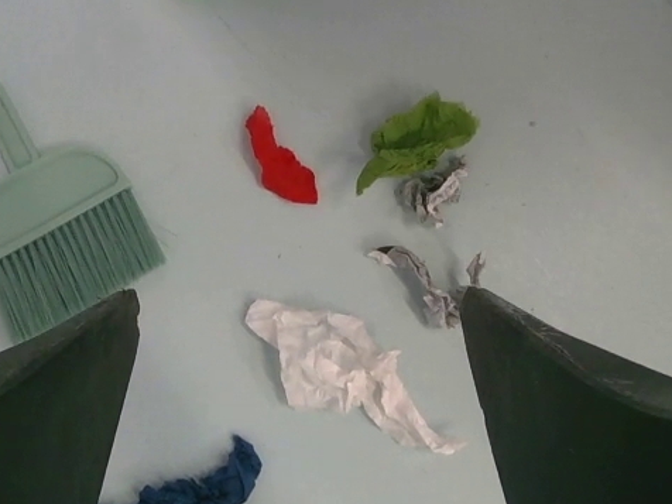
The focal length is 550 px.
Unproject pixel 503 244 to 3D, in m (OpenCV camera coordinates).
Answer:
(0.122, -0.006, 0.413)

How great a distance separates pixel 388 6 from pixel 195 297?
0.27 meters

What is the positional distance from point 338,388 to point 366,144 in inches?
7.05

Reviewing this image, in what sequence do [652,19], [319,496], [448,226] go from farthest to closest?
1. [652,19]
2. [448,226]
3. [319,496]

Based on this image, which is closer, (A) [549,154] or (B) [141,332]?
(B) [141,332]

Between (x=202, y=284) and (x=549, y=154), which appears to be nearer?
(x=202, y=284)

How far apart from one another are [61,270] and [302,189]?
18.3 cm

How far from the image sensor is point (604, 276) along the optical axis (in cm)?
41.5

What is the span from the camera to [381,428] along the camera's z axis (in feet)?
1.28

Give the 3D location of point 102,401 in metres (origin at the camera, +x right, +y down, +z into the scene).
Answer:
(-0.052, 0.033, 0.120)

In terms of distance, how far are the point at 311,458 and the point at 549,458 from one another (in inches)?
12.01

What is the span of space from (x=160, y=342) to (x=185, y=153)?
0.458 feet

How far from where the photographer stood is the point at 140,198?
0.40 m

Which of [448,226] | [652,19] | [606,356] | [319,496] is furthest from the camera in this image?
[652,19]

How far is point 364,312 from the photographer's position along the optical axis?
1.310 ft

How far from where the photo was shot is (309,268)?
1.314 feet

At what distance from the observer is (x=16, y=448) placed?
0.09 m

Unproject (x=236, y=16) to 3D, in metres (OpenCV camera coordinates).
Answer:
(-0.078, -0.186, 0.422)

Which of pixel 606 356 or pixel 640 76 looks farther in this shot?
pixel 640 76

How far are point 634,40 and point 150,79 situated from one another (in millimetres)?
383

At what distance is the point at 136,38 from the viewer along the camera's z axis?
0.41 metres

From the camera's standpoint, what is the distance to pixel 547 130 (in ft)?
1.40

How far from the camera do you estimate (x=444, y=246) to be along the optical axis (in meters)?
0.41
